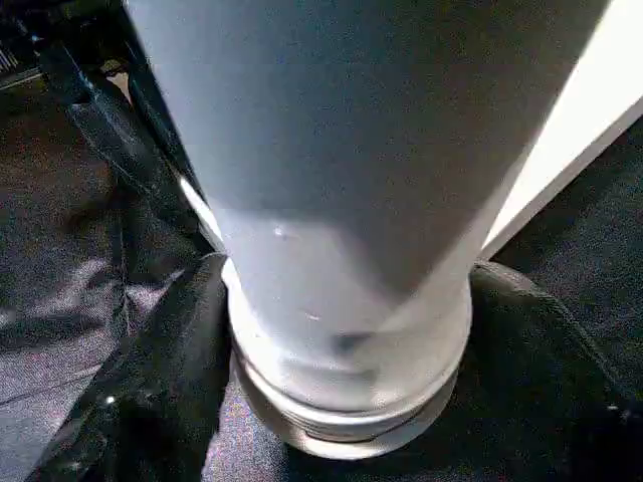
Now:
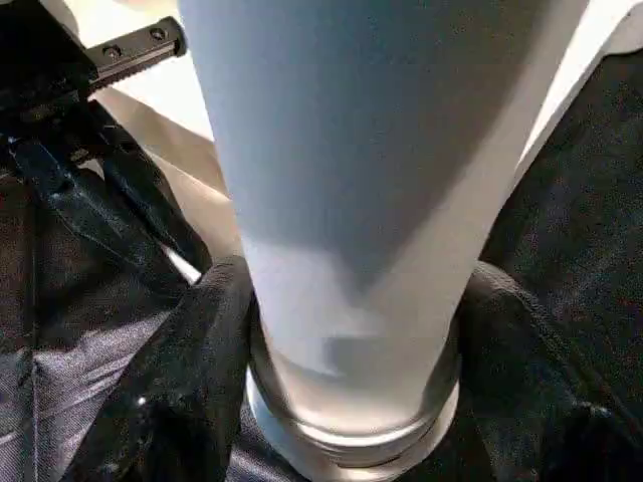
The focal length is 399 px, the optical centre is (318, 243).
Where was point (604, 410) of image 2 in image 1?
on the gripper
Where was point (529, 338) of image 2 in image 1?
on the gripper
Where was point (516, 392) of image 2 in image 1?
on the gripper
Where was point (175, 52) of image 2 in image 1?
out of view
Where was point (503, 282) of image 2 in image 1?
on the gripper
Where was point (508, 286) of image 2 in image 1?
on the gripper
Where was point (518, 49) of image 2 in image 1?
on the gripper
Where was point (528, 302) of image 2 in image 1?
on the gripper
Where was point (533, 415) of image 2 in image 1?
on the gripper
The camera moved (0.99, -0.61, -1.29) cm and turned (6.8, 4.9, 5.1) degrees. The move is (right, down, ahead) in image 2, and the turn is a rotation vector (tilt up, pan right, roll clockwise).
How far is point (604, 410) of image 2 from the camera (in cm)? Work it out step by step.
Match in image 1: it moves with the camera, so can't triangulate
Depth ~ 5.4 cm
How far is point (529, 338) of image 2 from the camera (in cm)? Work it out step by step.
Match in image 1: it moves with the camera, so can't triangulate
Depth ~ 6.8 cm
